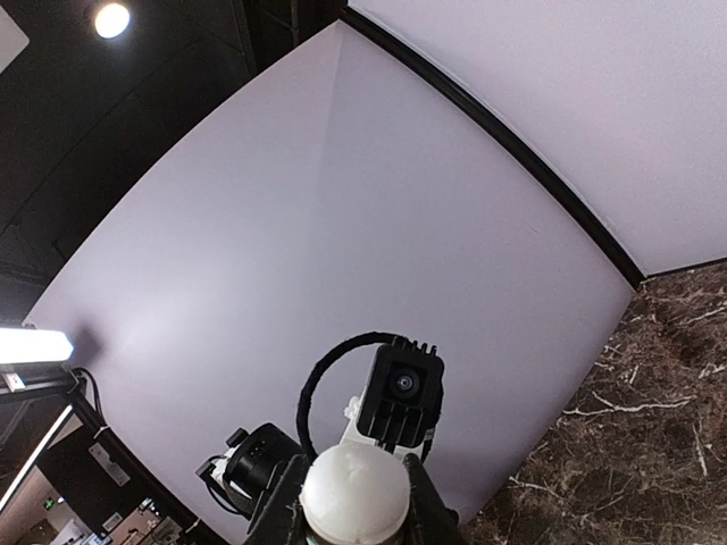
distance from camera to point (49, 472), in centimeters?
57

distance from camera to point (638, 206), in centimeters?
61

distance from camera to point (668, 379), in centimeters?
45

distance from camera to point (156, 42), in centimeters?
238

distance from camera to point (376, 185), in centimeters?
74

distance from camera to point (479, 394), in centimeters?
68

